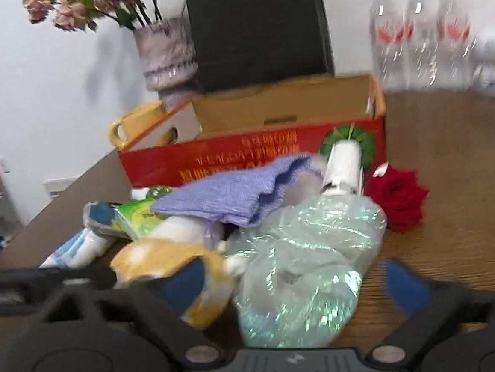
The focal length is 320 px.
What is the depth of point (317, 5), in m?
0.486
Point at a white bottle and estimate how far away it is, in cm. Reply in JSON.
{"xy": [385, 16], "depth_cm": 52.8}
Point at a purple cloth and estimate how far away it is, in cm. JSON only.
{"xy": [238, 198], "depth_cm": 22.1}
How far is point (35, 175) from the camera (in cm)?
106.2
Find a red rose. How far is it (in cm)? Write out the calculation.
Position in the image: (395, 190)
Edges: (379, 168), (418, 222)
Apparent span = √((418 - 379)² + (222 - 168)²) = 67 px
Real span ≈ 5.6 cm
Depth = focal length × real span / apparent span = 320 × 5.6 / 67 = 26.7 cm
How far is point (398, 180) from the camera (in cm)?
25.0
